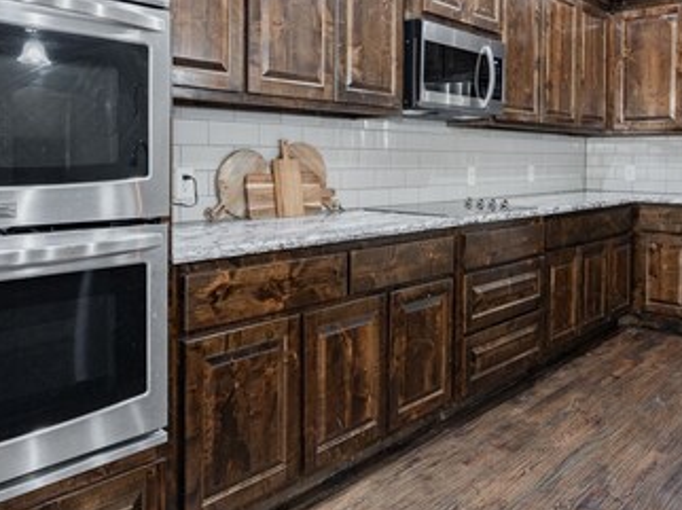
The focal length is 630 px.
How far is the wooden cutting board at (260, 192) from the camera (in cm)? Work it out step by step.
Edges: (258, 172), (261, 219)
Physical size ≈ 20.0 cm
Size in pixels = √((261 - 258)² + (219 - 172)²) = 47 px
Depth = focal length · physical size / size in pixels = 630 · 20.0 / 47 = 268.1 cm
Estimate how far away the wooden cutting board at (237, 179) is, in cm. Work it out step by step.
Edges: (252, 148), (216, 220)
Physical size ≈ 33.2 cm
Size in pixels = √((252 - 216)² + (220 - 148)²) = 80 px
Depth = focal length · physical size / size in pixels = 630 · 33.2 / 80 = 261.4 cm
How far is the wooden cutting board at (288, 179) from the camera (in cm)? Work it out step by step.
Edges: (283, 140), (291, 217)
Physical size ≈ 34.1 cm
Size in pixels = √((291 - 283)² + (217 - 140)²) = 77 px
Depth = focal length · physical size / size in pixels = 630 · 34.1 / 77 = 279.0 cm
